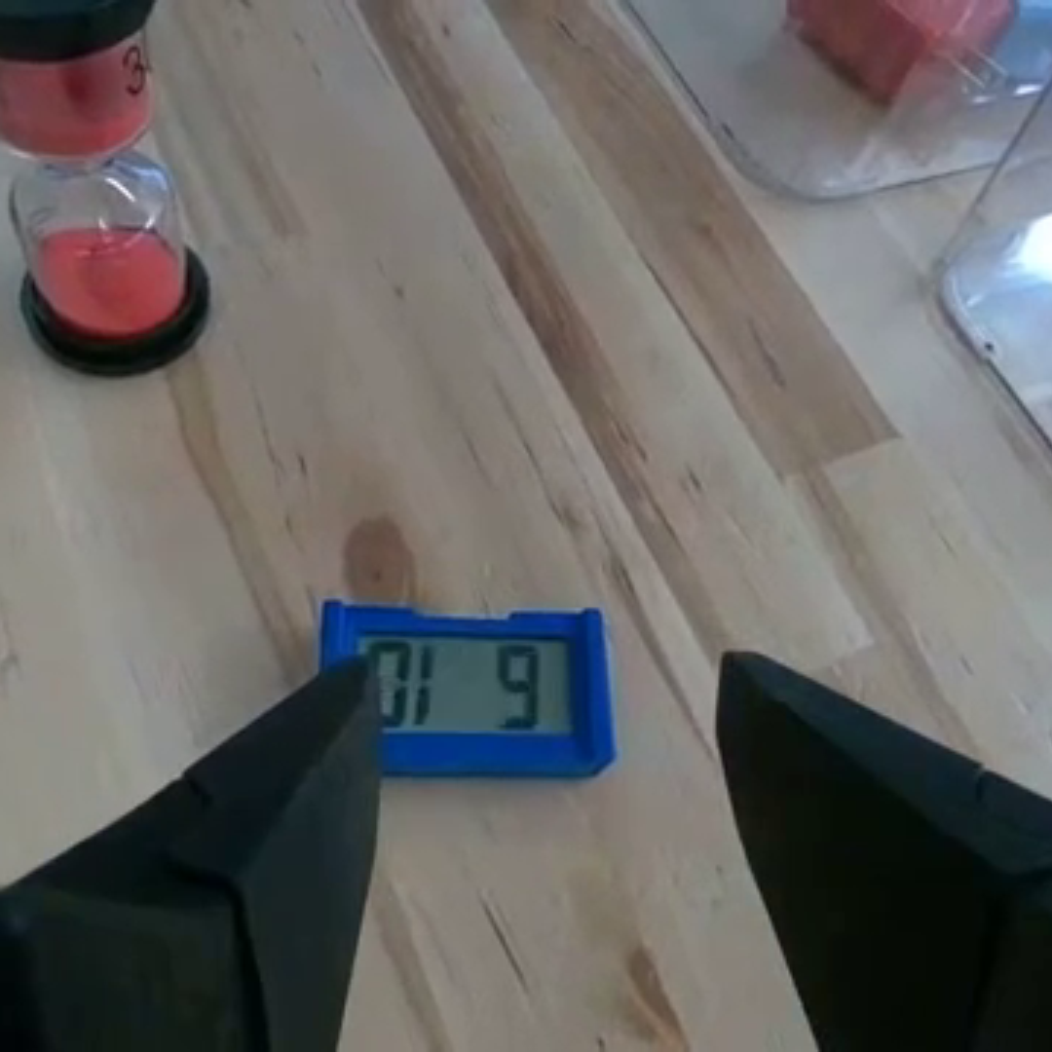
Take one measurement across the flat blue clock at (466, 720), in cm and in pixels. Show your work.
Physical size ≈ 3.3 cm
Edges: (466, 777), (468, 619)
Size in pixels = √((468 - 466)² + (777 - 619)²) = 158 px
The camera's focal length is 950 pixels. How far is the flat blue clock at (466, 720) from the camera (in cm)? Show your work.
Depth = focal length · physical size / size in pixels = 950 · 3.3 / 158 = 19.8 cm
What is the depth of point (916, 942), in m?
0.068
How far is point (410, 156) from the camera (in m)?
0.288
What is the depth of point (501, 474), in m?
0.242
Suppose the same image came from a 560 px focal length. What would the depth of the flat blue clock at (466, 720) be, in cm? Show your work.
Depth = focal length · physical size / size in pixels = 560 · 3.3 / 158 = 11.7 cm
